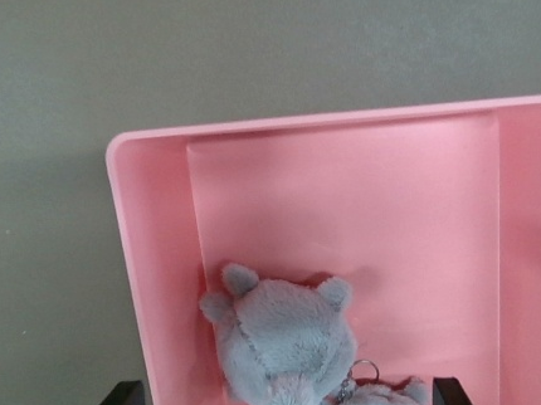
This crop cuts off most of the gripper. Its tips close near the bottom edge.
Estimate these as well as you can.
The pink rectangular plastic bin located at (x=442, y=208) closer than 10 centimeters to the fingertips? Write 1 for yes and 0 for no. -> 0
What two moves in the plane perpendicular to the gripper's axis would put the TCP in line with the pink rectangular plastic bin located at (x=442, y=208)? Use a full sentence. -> The sideways and vertical offset from the gripper's axis to the pink rectangular plastic bin located at (x=442, y=208) is 9.8 centimeters right and 4.0 centimeters up.
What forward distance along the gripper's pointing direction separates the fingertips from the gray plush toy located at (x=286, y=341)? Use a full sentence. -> Measured along the approach axis, the fingertips are short of the gray plush toy located at (x=286, y=341) by 13.5 centimeters.
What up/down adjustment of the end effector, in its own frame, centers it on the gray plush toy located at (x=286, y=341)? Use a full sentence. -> In the tool frame, the vertical correction needed to align with the gray plush toy located at (x=286, y=341) is 3.7 centimeters down.
